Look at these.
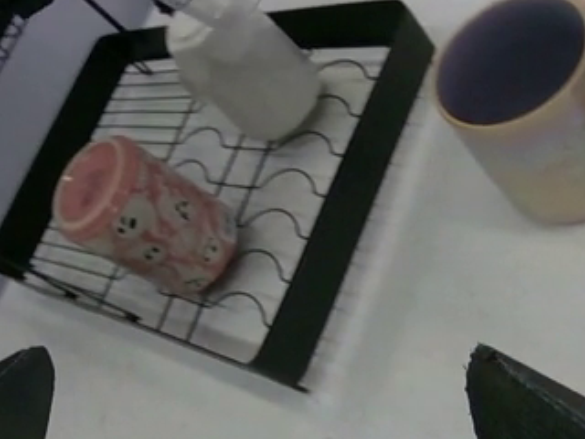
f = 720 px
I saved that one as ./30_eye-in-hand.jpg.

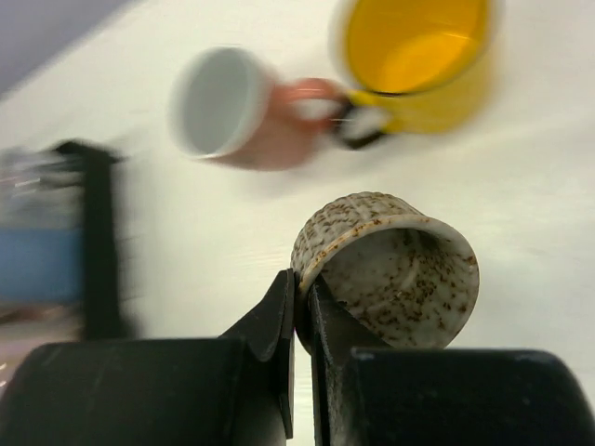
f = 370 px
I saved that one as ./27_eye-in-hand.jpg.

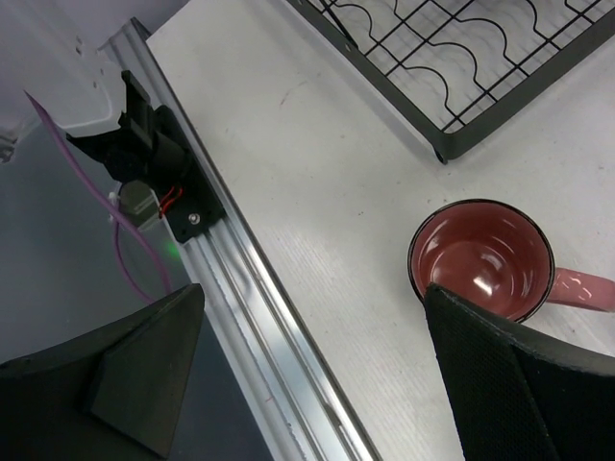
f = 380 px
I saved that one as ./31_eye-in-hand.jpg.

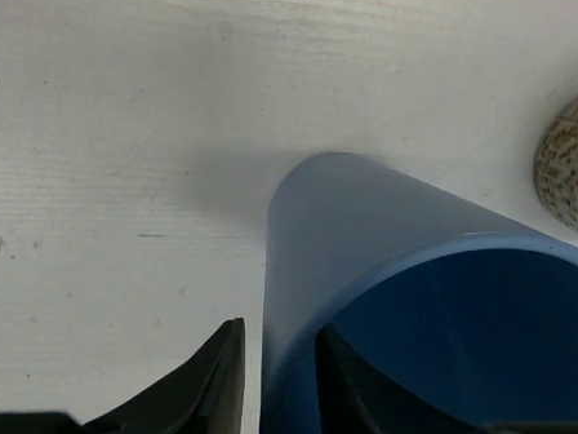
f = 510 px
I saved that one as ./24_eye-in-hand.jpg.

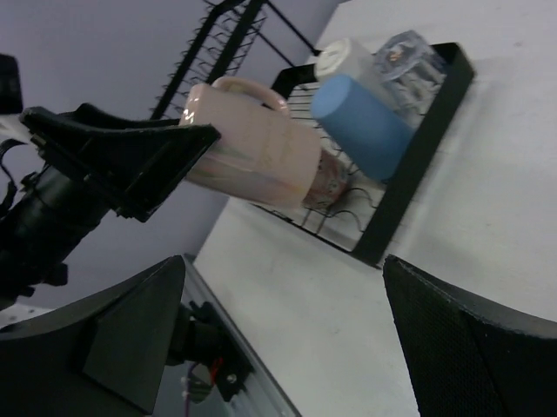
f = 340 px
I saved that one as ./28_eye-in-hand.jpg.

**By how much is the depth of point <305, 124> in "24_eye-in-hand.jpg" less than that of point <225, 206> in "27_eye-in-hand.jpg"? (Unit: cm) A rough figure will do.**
19 centimeters

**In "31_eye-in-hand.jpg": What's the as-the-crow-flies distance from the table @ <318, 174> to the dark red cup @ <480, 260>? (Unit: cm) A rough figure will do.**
About 20 centimeters

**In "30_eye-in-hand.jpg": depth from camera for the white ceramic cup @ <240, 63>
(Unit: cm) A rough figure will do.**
About 54 centimeters

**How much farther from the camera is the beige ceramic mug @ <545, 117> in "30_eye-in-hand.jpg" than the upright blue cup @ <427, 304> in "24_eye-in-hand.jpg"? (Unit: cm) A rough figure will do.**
16 centimeters

